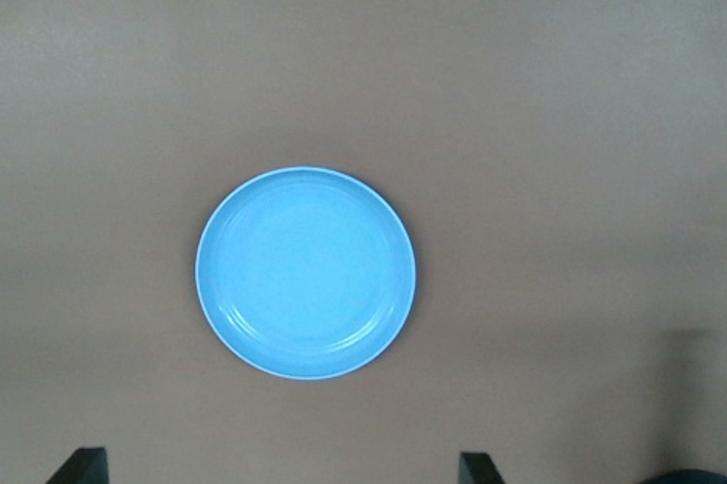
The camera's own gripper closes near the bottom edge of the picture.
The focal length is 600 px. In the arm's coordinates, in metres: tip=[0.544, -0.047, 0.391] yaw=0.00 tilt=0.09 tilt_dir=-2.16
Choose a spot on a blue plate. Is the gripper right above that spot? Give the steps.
Blue plate: at (305, 269)
Where the gripper would land: (334, 233)
Gap right in the picture ≈ -0.027 m
Gap up in the picture ≈ -0.034 m
Picture right, in the arm's axes = (cos(yaw), sin(yaw)) = (cos(0.00), sin(0.00)) = (1.000, 0.000)
Picture up, in the arm's axes = (-sin(yaw), cos(yaw)) = (0.000, 1.000)
Move = gap right · picture right + gap up · picture up = -0.027 · (1.000, 0.000) + (-0.034) · (0.000, 1.000) = (-0.027, -0.034) m
Goal = tip + move = (0.544, -0.047) + (-0.027, -0.034) = (0.517, -0.081) m
Distance to move = √((-0.027)² + (-0.034)²) = 0.043 m
Lined up (within 0.02 m)? 0.043 ≥ 0.02, so no
